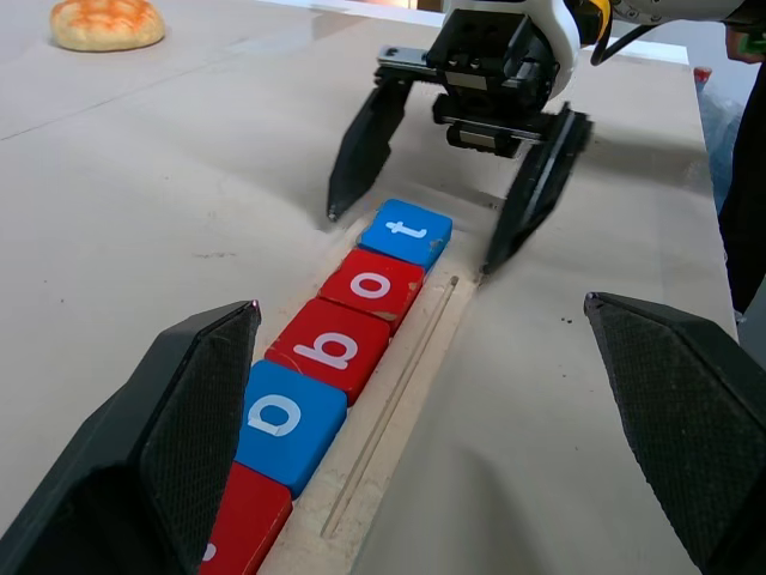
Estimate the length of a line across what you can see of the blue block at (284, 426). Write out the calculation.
True size ≈ 3.0 cm
Opposite edges: (264, 475), (305, 376)
Apparent size = √((305 - 264)² + (475 - 376)²) = 107 px
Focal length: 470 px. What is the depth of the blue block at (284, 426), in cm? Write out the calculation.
Depth = focal length · true size / apparent size = 470 · 3.0 / 107 = 13.2 cm
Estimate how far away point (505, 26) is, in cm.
18.3
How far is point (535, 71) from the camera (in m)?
0.189
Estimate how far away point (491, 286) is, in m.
0.196
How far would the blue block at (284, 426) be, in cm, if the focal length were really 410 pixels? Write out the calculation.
Depth = focal length · true size / apparent size = 410 · 3.0 / 107 = 11.5 cm
